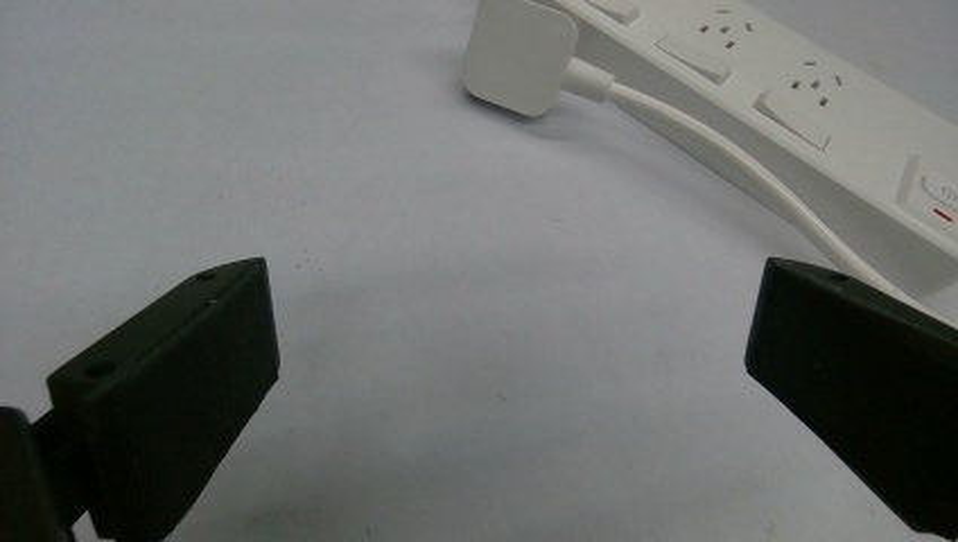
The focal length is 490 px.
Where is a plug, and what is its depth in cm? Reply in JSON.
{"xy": [520, 68], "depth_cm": 17.6}
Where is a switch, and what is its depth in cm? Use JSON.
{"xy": [776, 107], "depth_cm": 18.4}
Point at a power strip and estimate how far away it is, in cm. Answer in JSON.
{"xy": [846, 141], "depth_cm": 18.6}
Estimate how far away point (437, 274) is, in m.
0.146
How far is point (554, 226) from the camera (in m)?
0.166
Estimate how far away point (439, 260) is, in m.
0.149
